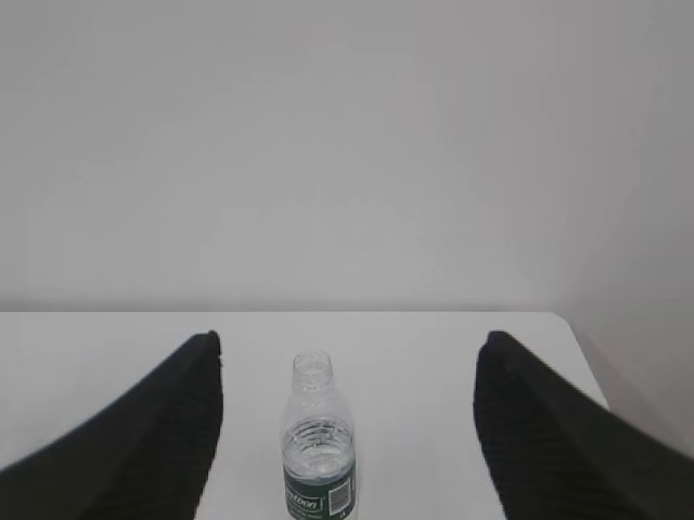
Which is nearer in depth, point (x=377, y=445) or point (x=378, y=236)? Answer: point (x=377, y=445)
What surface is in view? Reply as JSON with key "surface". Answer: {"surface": "white tabletop"}
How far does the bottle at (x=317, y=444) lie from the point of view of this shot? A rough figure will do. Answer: 42 centimeters
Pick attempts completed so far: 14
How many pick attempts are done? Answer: 14 pick attempts have been completed so far.
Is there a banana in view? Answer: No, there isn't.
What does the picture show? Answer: A clear plastic bottle with a green label stands on a white surface against a plain grey wall, with two dark gripper fingers on either side.
